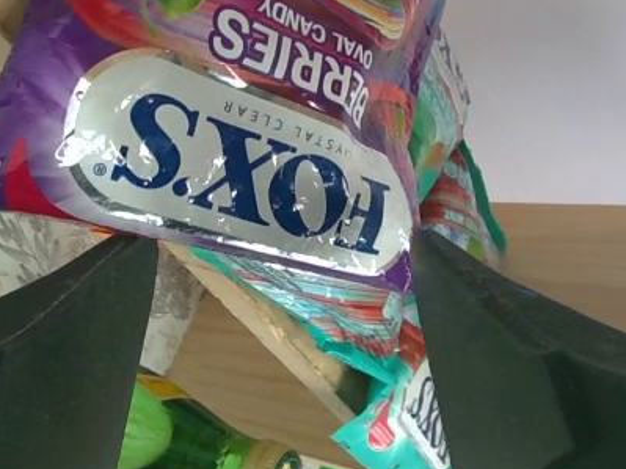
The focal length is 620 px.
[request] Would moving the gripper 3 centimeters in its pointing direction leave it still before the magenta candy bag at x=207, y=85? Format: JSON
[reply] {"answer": false}
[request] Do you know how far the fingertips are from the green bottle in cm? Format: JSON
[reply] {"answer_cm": 18.8}
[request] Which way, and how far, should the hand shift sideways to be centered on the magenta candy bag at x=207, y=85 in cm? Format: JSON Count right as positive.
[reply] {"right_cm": -1.6}
